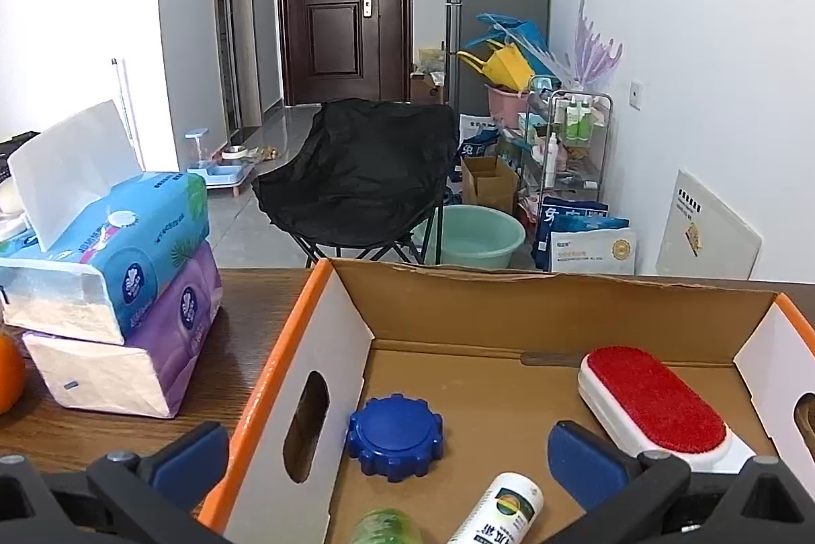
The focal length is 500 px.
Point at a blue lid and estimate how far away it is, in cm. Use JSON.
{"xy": [394, 437], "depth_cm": 26.7}
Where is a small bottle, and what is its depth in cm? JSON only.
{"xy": [498, 522], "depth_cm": 20.7}
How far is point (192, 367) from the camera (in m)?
0.327
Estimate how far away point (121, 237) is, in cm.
25.1
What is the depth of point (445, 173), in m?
1.414
